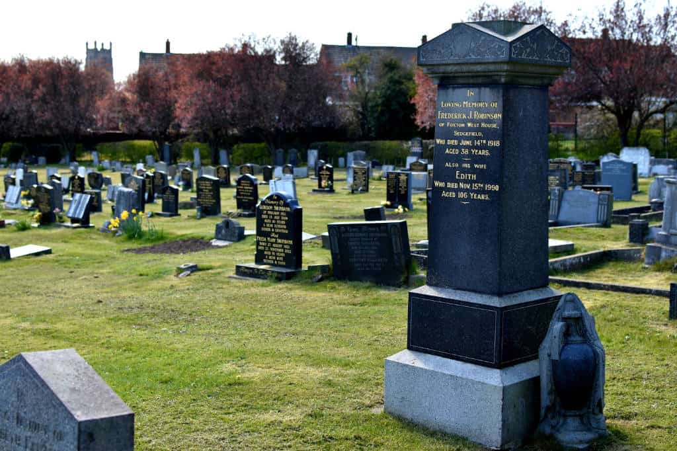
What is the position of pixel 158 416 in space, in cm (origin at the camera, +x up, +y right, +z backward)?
(-155, -147, -666)

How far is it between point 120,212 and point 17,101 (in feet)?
141

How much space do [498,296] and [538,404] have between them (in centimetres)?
91

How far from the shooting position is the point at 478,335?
634 centimetres

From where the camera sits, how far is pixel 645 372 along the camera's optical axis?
25.5 ft

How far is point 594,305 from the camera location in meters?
10.5

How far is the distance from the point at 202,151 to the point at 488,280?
172 ft

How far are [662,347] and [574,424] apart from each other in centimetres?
297

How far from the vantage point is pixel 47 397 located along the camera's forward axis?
12.6ft

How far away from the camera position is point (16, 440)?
13.4 ft

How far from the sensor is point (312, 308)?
1095 centimetres

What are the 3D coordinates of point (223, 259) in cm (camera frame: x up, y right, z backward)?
(-64, -215, -1538)

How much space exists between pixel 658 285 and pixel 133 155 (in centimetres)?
5202

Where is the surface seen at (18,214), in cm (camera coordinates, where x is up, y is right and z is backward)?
(32, -951, -2436)

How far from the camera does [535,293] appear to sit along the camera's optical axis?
6.53 meters

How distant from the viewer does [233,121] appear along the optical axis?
51531mm

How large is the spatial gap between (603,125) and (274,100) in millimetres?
20483

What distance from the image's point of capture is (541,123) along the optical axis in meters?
6.46

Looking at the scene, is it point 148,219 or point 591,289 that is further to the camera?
point 148,219

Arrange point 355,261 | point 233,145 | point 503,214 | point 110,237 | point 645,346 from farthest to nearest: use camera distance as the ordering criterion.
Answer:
1. point 233,145
2. point 110,237
3. point 355,261
4. point 645,346
5. point 503,214

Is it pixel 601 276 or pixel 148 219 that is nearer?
pixel 601 276

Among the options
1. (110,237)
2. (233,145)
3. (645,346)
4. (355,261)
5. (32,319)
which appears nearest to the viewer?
(645,346)

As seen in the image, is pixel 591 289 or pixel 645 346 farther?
pixel 591 289
